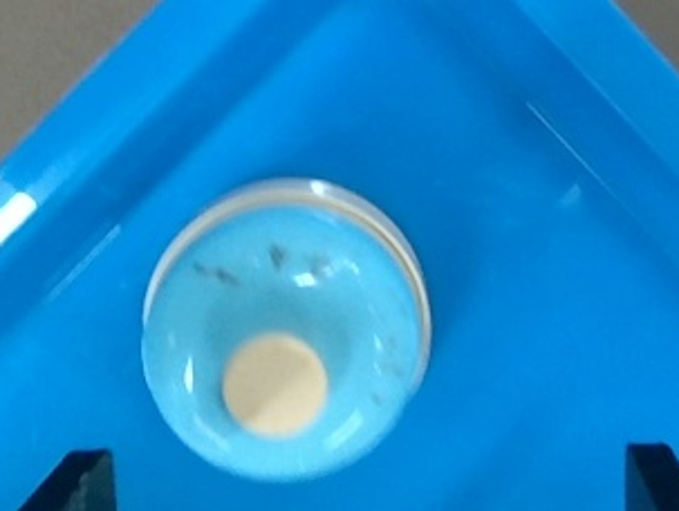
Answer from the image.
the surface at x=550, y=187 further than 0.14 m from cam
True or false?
true
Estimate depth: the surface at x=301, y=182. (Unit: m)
approx. 0.200 m
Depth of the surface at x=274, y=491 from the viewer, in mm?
approx. 224 mm
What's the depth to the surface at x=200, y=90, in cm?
approx. 17.8 cm
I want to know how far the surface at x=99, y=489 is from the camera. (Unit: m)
approx. 0.153 m
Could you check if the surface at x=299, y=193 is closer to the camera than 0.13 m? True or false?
false
